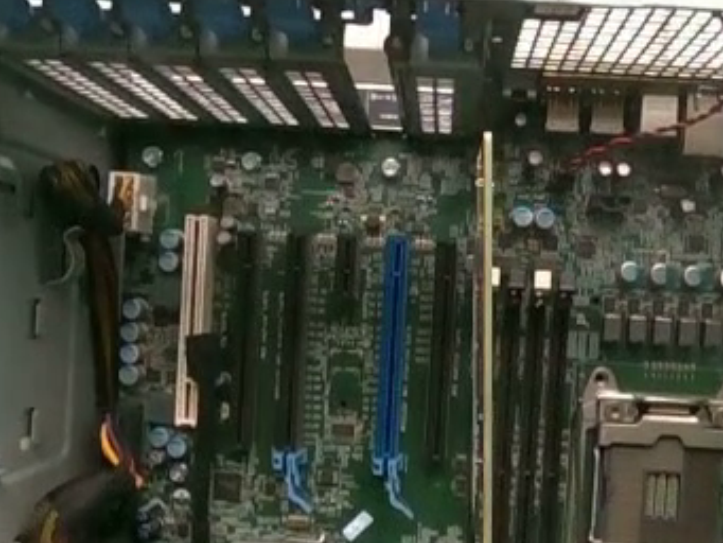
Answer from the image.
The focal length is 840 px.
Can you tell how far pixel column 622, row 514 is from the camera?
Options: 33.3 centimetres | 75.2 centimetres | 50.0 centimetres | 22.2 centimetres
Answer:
33.3 centimetres
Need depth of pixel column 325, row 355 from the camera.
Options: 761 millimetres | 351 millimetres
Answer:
351 millimetres
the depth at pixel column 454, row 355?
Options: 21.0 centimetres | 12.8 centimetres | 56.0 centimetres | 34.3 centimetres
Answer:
34.3 centimetres
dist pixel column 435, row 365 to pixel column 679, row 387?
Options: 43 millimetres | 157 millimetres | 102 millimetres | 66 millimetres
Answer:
102 millimetres
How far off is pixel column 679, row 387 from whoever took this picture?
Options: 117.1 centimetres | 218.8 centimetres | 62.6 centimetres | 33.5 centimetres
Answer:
33.5 centimetres
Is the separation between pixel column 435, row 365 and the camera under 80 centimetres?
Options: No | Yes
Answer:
Yes
